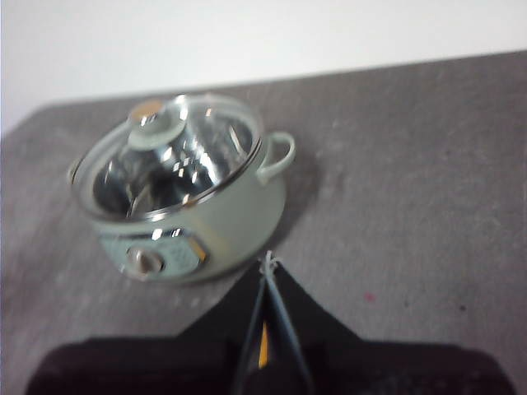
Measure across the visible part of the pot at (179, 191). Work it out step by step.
Real size ≈ 23.2 cm
Opposite edges: (111, 258), (259, 119)
Size in pixels = √((259 − 111)² + (258 − 119)²) = 203 px
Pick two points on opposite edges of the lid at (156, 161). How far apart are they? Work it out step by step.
Real size ≈ 22.4 cm
Opposite edges: (87, 210), (240, 103)
Size in pixels = √((240 − 87)² + (210 − 103)²) = 187 px
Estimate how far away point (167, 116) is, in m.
0.424
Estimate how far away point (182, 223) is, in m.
0.371
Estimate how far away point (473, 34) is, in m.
0.652
